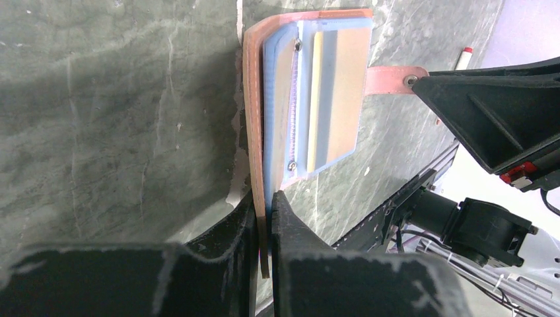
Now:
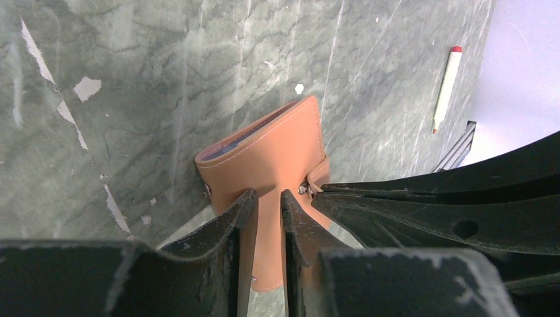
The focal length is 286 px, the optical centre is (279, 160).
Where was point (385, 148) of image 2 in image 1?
[406, 113]
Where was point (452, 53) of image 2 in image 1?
[464, 53]
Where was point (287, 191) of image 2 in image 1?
moved
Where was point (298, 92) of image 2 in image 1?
[373, 4]
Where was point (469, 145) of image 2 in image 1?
[451, 160]
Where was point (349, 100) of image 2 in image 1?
[398, 40]
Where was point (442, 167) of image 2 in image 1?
[432, 167]
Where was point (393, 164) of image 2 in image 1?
[406, 135]
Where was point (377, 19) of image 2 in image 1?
out of view
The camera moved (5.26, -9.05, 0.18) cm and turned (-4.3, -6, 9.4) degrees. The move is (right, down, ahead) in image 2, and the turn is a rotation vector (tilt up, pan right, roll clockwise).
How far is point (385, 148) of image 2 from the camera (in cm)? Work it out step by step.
Match in image 1: (406, 113)
Lens distortion: small
With the camera's turn undone = (406, 113) rotated by (4.3, 6, -9.4) degrees = (434, 63)
Disparity in y = 63 - 148 = -85 px
Pixels from centre = 63 - 160 = -97 px
Depth = (focal length × move down - pixels from centre × move ahead) / disparity = (286 × (-9.05) - (-97) × 0.18) / (-85) = (-2588.3 - (-17.46)) / (-85) = -2570.84 / (-85) = 30.2 cm
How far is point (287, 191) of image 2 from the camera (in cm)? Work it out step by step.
Match in image 1: it moved, so can't triangulate
Depth ≈ 14.0 cm
